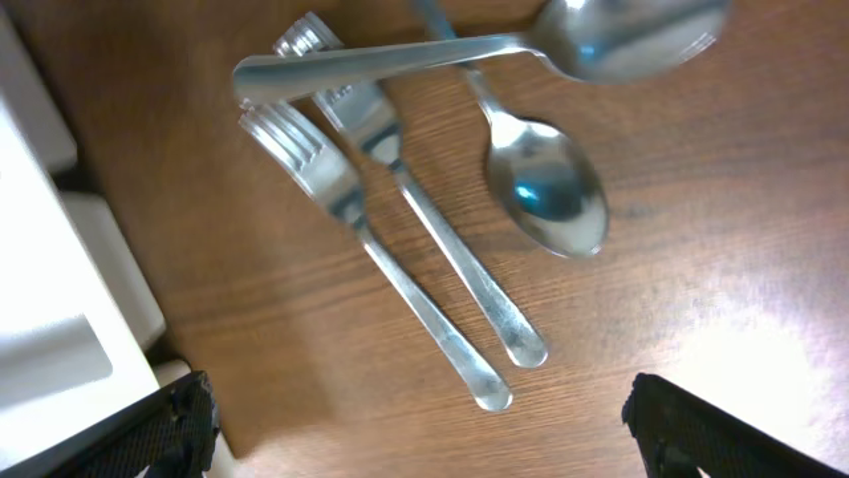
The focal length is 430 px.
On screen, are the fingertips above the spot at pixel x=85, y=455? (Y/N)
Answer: Y
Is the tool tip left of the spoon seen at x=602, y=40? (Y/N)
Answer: Y
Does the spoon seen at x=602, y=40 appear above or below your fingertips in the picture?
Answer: above
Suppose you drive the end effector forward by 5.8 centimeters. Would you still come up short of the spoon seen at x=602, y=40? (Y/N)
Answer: Y
